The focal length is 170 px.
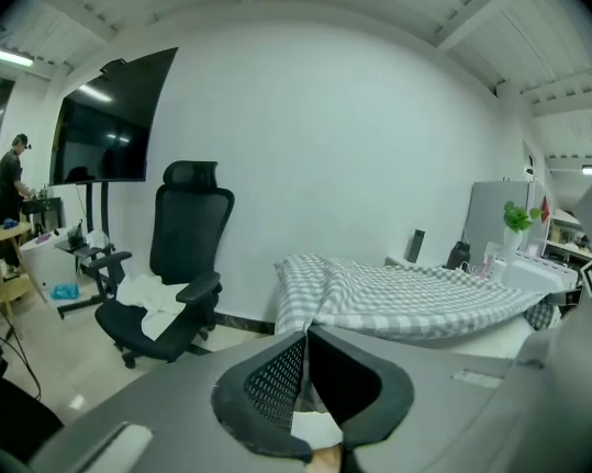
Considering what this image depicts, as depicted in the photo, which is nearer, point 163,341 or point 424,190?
point 163,341

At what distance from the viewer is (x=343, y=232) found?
1006mm

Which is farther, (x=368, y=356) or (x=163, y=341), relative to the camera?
(x=163, y=341)

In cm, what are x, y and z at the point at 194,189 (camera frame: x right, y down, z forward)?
(-55.5, -26.3, 81.5)

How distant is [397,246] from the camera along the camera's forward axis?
1029 mm

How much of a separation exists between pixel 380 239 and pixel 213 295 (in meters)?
1.040

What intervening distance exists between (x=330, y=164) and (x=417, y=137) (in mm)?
674

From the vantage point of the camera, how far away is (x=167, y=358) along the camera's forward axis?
0.392 metres

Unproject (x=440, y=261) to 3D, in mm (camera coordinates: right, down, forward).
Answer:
(1152, 193, 1057)

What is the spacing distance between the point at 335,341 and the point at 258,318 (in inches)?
48.15

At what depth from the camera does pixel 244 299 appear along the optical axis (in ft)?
3.594

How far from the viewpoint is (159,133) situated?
2.794 feet

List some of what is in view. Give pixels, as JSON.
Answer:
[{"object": "cloth", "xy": [404, 294]}]

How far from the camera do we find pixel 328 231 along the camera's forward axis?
1.004 metres

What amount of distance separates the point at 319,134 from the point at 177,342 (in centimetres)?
121.8

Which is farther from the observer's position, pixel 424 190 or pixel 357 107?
pixel 424 190

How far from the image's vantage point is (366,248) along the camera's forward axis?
1.029 metres

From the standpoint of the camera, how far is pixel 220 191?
0.832m
